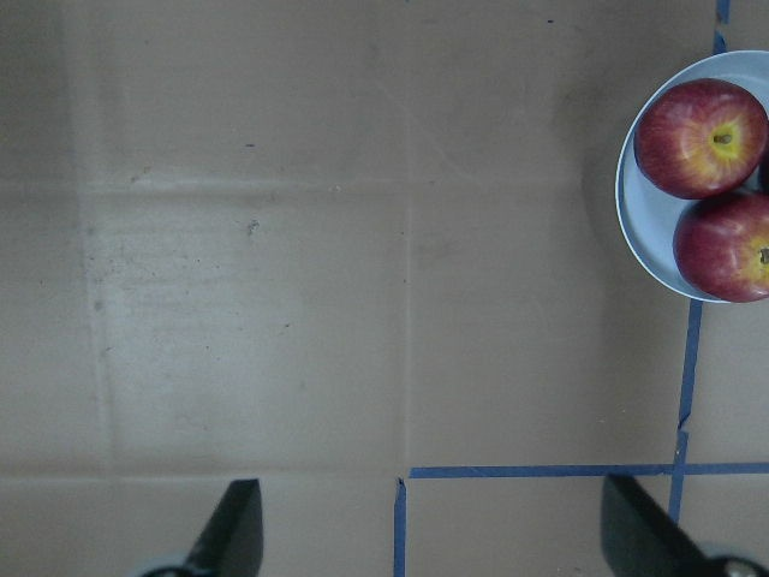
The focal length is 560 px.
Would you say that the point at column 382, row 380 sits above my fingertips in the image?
Yes.

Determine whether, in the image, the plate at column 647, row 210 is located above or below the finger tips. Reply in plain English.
The plate at column 647, row 210 appears above the finger tips in the image.

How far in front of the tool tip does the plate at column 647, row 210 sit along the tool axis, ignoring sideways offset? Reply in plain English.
The plate at column 647, row 210: 28.1 centimetres.

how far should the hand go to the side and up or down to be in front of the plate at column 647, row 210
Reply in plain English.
18.7 centimetres right and 8.7 centimetres up, then it's aligned.

